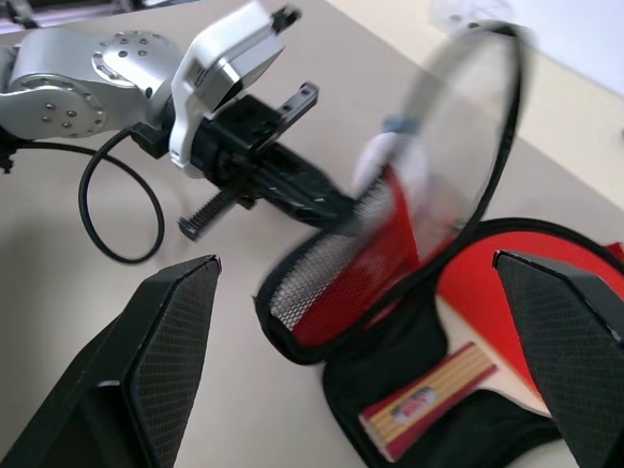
The image puts the point at (226, 198) at a depth of 26 centimetres.
The z-distance from the camera to the point at (240, 183) is 26 centimetres.
The distance from the camera to the point at (562, 395) is 8 centimetres.
Comparing the point at (385, 410) with the point at (299, 187), the object at greater depth is the point at (385, 410).
The point at (461, 448) has a depth from the camera of 27 centimetres.
